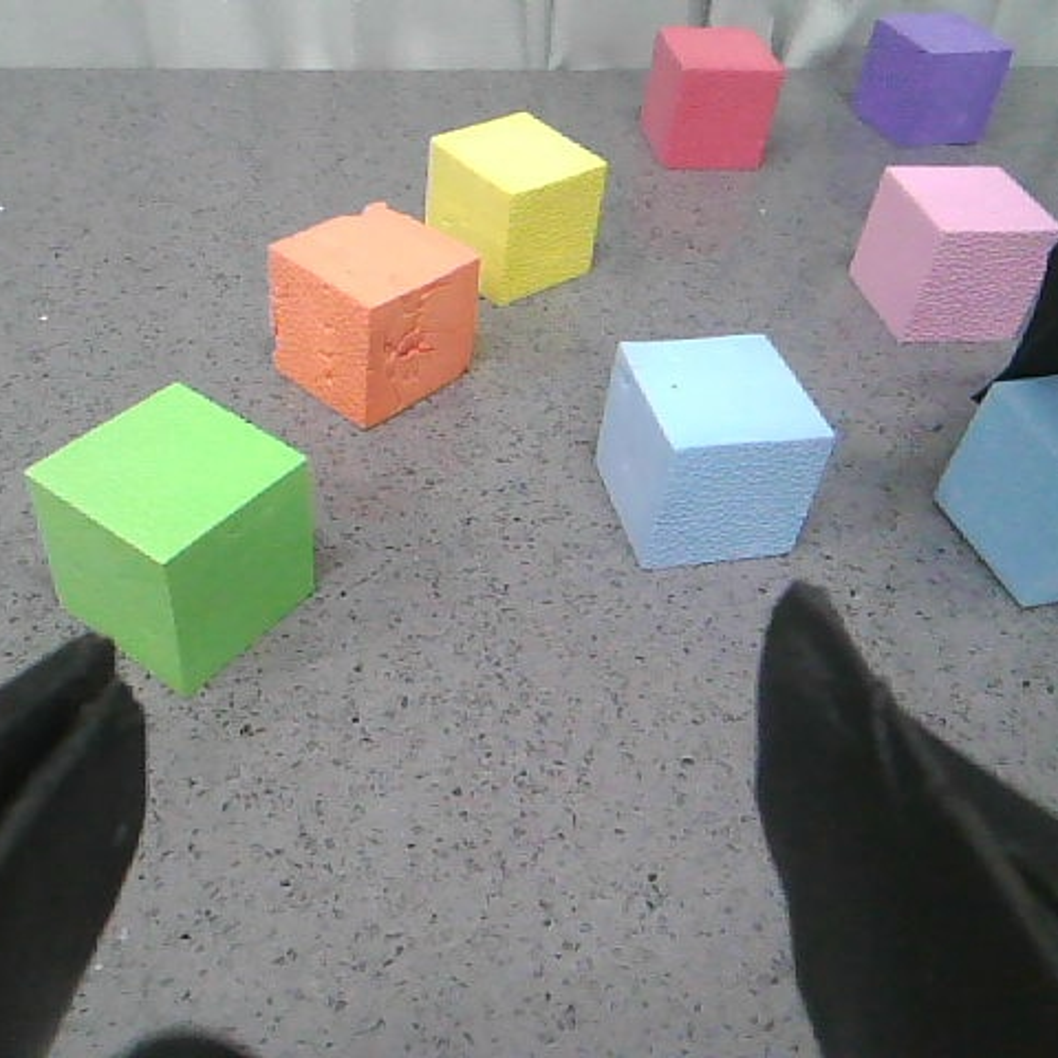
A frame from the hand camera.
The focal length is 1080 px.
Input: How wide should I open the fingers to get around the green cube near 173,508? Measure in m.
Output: 0.089 meters
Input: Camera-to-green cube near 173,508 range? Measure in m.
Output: 0.317 meters
